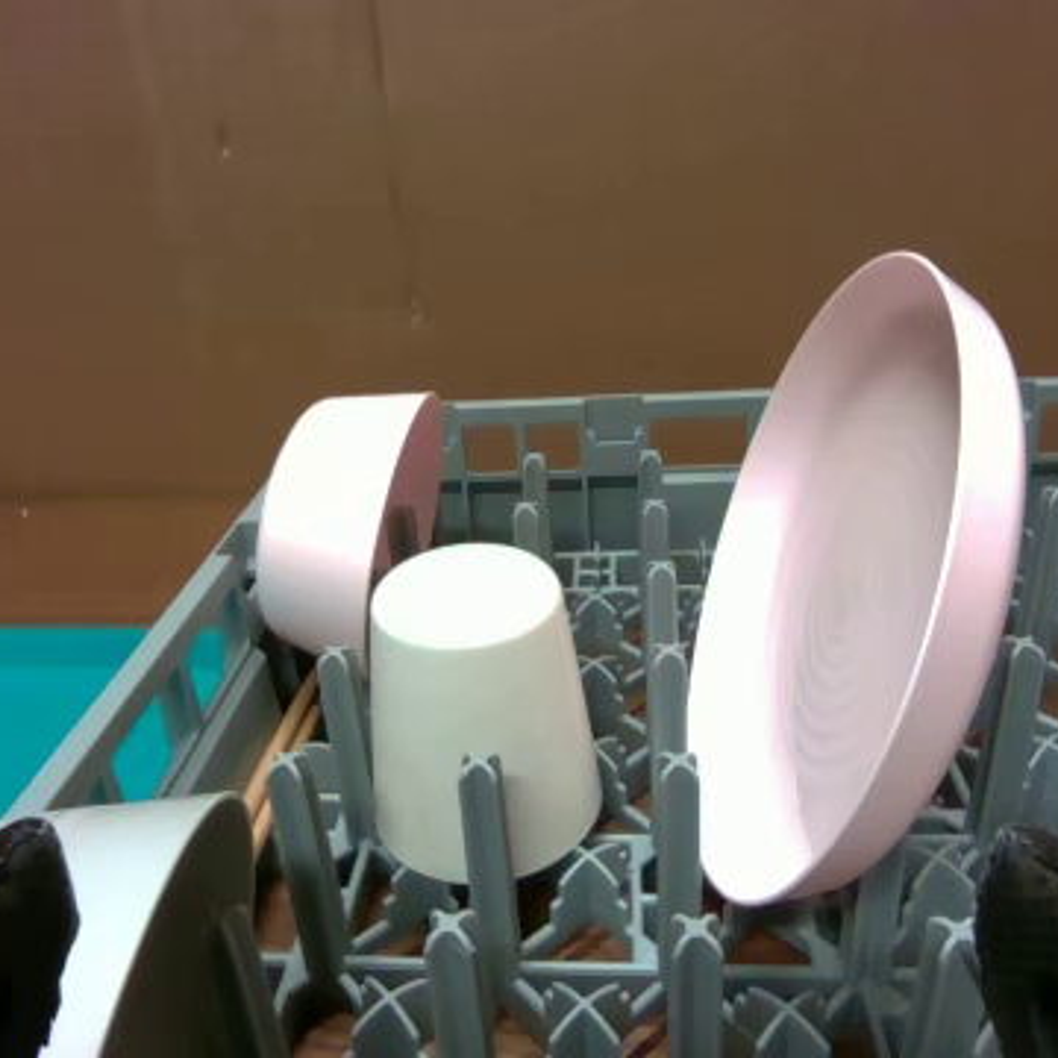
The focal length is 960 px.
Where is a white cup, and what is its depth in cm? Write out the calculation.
Location: (480, 700)
Opposite edges: (373, 721), (583, 701)
Apparent span = sqrt((583 - 373)^2 + (721 - 701)^2) = 211 px
True span ≈ 6.4 cm
Depth = focal length * true span / apparent span = 960 * 6.4 / 211 = 29.1 cm
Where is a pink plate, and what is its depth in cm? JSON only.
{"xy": [853, 618], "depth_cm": 28.9}
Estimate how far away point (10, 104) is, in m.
0.573
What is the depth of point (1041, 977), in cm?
8.4
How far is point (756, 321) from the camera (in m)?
0.569
